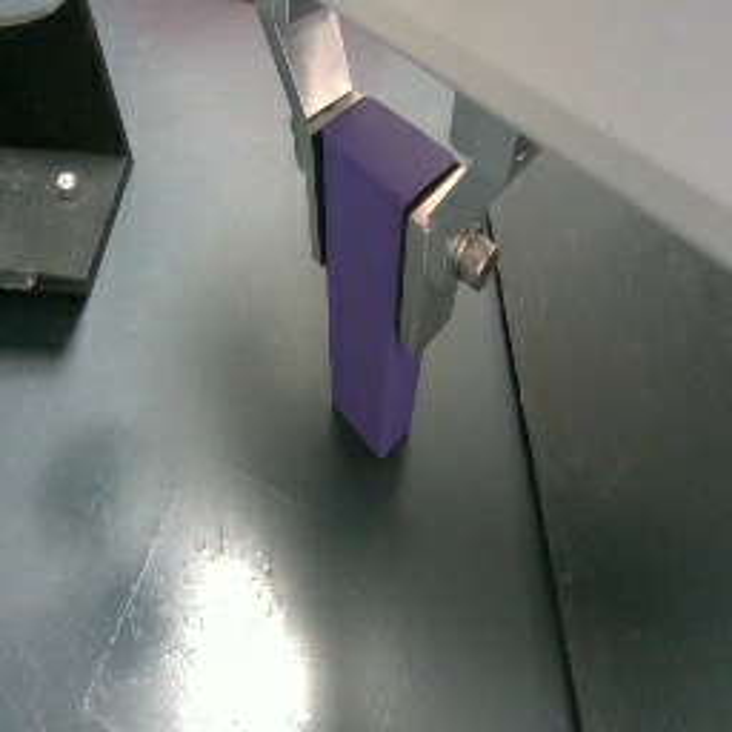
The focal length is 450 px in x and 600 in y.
What's the 3D distance the bar seen at (384, 287) to the surface at (521, 264)? No need to be exact. Use a full sentence.
Answer: The Euclidean distance from the bar seen at (384, 287) to the surface at (521, 264) measures 11 centimeters.
What's the 3D distance the dark grey tabletop seen at (201, 601) to the surface at (404, 261)? No need to be exact. Use a full sentence.
Answer: The Euclidean distance from the dark grey tabletop seen at (201, 601) to the surface at (404, 261) measures 11 centimeters.
What's the 3D distance the surface at (701, 330) to the surface at (430, 281)? No need to be exact. Use a full sentence.
Answer: The Euclidean distance from the surface at (701, 330) to the surface at (430, 281) measures 10 centimeters.
What's the 3D distance the surface at (135, 41) to the surface at (18, 453)? No need to be exact. Use a full sentence.
Answer: The Euclidean distance from the surface at (135, 41) to the surface at (18, 453) measures 24 centimeters.
what depth is the bar seen at (384, 287) at
No need to be exact. Use a full sentence.
Answer: The z-distance from the camera to the bar seen at (384, 287) is 15 centimeters.
